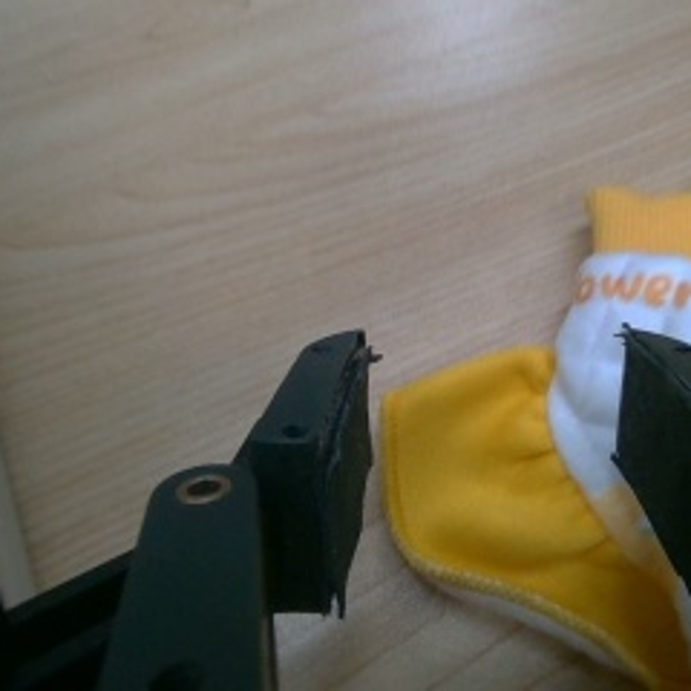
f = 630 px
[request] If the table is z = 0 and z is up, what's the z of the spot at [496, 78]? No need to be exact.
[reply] 0 inches
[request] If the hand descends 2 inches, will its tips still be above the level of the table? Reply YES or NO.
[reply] NO
